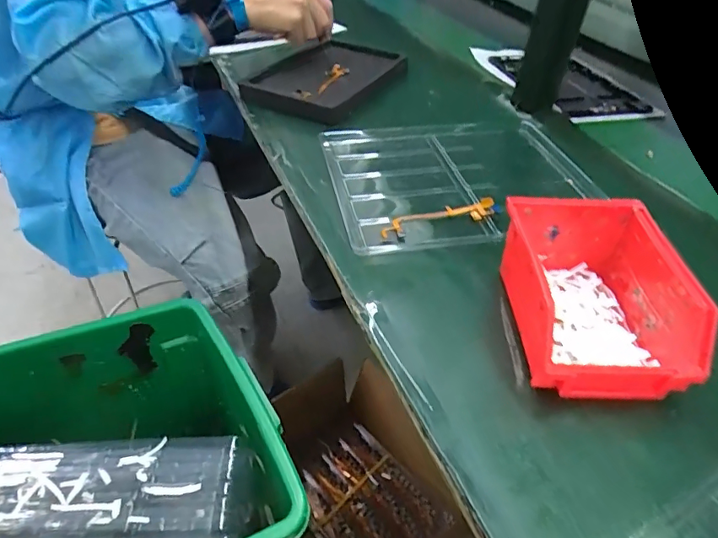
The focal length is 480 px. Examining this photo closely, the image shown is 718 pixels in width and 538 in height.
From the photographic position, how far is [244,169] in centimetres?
103.1

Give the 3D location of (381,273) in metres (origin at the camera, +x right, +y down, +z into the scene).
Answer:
(0.019, 0.004, 0.411)

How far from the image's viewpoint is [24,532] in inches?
16.20

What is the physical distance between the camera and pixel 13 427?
571 mm

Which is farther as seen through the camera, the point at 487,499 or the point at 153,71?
the point at 153,71

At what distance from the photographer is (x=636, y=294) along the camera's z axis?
0.365 m

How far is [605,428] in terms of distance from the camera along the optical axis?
12.25 inches

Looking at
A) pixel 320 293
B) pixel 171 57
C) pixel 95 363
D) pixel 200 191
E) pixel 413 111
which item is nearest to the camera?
pixel 95 363

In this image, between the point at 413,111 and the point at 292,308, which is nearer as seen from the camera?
the point at 413,111

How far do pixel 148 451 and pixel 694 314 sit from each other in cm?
47.0

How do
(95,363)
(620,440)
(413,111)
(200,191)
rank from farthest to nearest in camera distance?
(200,191) → (413,111) → (95,363) → (620,440)

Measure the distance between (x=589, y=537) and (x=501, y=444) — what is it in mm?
65

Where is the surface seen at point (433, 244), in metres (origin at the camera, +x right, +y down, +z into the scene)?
(0.068, -0.023, 0.440)

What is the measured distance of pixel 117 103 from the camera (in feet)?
2.308

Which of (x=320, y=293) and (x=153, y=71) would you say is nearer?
(x=153, y=71)

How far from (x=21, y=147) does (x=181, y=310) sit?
1.669 feet

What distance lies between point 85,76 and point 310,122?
12.99 inches

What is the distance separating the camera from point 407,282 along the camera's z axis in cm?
40.4

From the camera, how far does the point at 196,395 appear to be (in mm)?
643

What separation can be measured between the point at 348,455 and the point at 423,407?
0.582 m

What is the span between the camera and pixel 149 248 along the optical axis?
769 millimetres

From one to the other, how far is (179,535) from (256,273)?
38.3 centimetres

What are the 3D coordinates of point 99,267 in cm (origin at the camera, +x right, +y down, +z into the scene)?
(-50.5, -0.2, 93.3)
